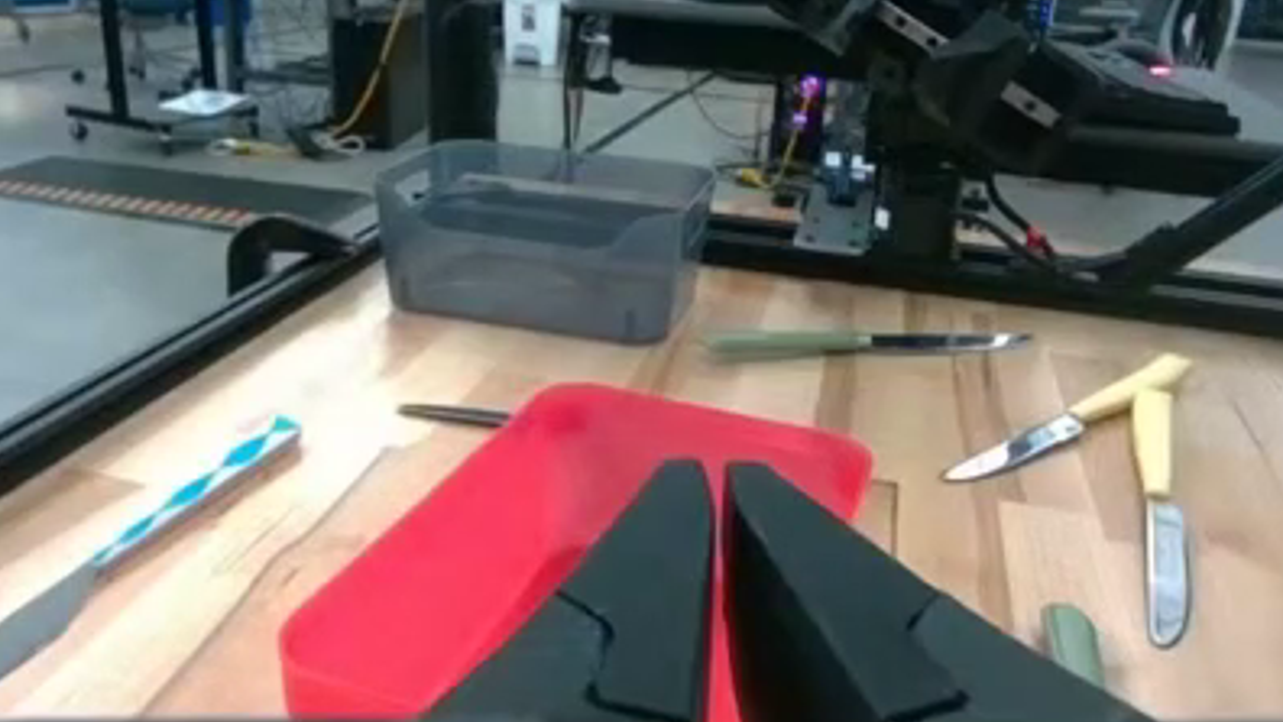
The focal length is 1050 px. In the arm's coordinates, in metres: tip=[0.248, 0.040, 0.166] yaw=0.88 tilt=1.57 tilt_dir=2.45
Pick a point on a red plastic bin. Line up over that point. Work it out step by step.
Red plastic bin: at (451, 581)
Spot straight below the gripper: below the image
Error right in the image ≈ -0.060 m
Error up in the image ≈ 0.205 m
Image right, in the arm's axes = (cos(yaw), sin(yaw)) = (cos(0.88), sin(0.88)) = (0.637, 0.771)
Image up, in the arm's axes = (-sin(yaw), cos(yaw)) = (-0.771, 0.637)
Move = error right × image right + error up × image up = -0.060 × (0.637, 0.771) + 0.205 × (-0.771, 0.637) = (-0.196, 0.084) m
New position = tip + move = (0.248, 0.040) + (-0.196, 0.084) = (0.052, 0.124) m
Length of the move = √((-0.196)² + 0.084²) = 0.213 m
Already lined up (within 0.02 m)? 0.213 ≥ 0.02, so no
